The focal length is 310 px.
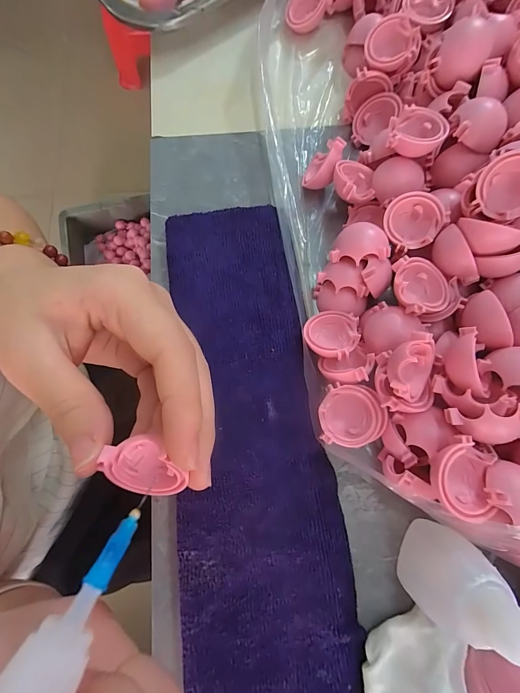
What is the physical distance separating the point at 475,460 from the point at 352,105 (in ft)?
0.739

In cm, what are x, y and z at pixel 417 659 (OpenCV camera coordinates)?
(7.1, 14.1, 14.0)

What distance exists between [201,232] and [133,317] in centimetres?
9.9

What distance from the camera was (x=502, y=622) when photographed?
4.04 inches

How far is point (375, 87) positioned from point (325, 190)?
70 mm

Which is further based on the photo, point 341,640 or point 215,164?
point 215,164

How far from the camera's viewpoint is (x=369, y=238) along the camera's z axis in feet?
0.545

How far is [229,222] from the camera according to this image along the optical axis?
0.640 ft

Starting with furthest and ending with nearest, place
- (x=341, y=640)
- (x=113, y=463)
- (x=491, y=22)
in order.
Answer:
1. (x=491, y=22)
2. (x=341, y=640)
3. (x=113, y=463)

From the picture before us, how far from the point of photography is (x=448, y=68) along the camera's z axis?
0.171 meters

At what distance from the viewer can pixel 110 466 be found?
0.113m

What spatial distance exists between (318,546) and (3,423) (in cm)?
21.5

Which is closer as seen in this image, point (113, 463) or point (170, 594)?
point (113, 463)

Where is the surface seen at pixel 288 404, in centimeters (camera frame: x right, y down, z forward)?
(1.5, 3.2, 16.9)

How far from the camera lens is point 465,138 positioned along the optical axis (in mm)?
161

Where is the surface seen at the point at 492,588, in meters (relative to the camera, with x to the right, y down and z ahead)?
(0.085, 0.088, 0.113)

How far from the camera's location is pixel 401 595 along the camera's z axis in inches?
6.16

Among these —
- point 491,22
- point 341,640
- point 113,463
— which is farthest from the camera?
point 491,22

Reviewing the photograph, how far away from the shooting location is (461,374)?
5.43 inches

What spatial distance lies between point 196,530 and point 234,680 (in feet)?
0.218

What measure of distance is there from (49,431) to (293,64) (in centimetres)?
34.5

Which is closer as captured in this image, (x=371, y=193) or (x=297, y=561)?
(x=297, y=561)

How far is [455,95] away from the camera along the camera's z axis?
0.555 feet
